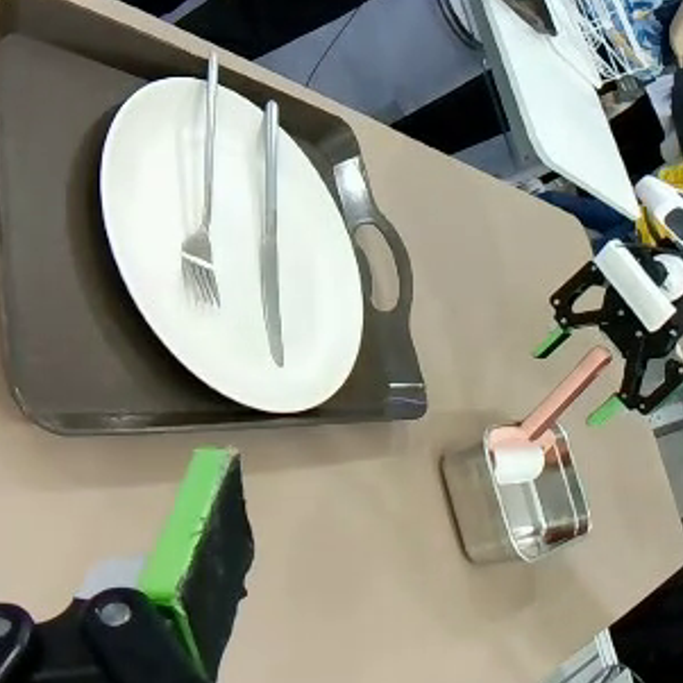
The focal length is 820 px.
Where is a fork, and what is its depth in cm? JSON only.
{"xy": [200, 280], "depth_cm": 52.6}
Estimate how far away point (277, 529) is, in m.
0.511
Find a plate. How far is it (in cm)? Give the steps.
Location: (155, 139)
Edges: (138, 91), (324, 400)
Apparent size = √((324 − 138)² + (400 − 91)²) = 361 px
Physical size ≈ 25.2 cm
Depth = focal length × physical size / apparent size = 820 × 25.2 / 361 = 57.2 cm
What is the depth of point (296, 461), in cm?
55.3
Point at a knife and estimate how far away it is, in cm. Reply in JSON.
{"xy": [271, 110], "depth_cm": 64.1}
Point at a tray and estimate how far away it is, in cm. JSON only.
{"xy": [89, 370], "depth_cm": 43.4}
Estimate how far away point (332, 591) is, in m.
0.527
